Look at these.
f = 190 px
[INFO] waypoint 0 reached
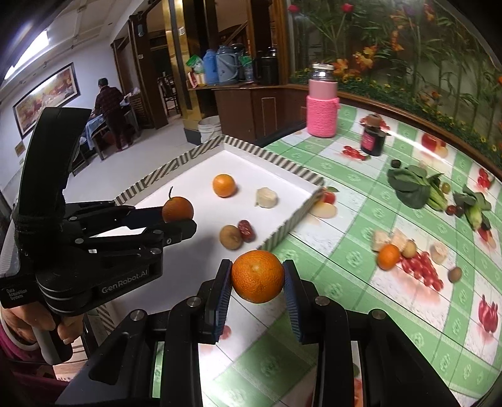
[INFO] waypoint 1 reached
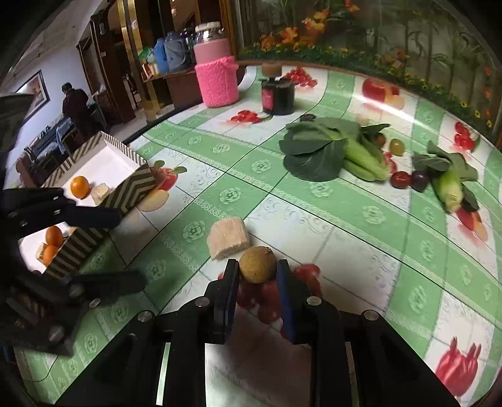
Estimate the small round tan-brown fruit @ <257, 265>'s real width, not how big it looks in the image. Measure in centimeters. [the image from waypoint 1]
2.3 centimeters
